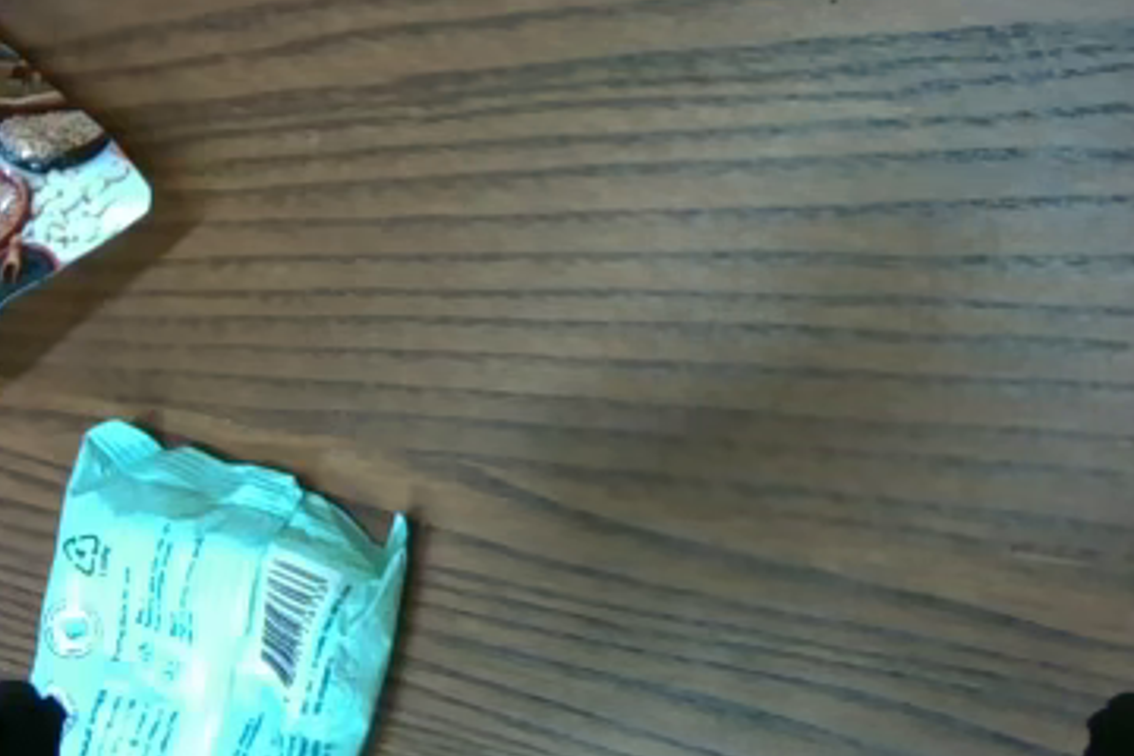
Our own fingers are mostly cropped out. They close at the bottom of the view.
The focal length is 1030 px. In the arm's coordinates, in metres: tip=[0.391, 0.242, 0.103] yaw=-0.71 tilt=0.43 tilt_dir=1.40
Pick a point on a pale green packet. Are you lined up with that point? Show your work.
Pale green packet: pixel (218, 609)
Going straight down, the gripper lands at: (729, 510)
Error right in the image: about -0.102 m
Error up in the image: about -0.021 m
Image right, in the arm's axes = (cos(yaw), sin(yaw)) = (cos(-0.71), sin(-0.71)) = (0.758, -0.652)
Image up, in the arm's axes = (-sin(yaw), cos(yaw)) = (0.652, 0.758)
Move = error right * image right + error up * image up = -0.102 * (0.758, -0.652) + (-0.021) * (0.652, 0.758) = (-0.091, 0.051) m
Goal = tip + move = (0.391, 0.242) + (-0.091, 0.051) = (0.300, 0.293) m
Length of the move = sqrt((-0.091)^2 + 0.051^2) = 0.104 m
Lined up (within 0.02 m)? 0.104 >= 0.02, so no
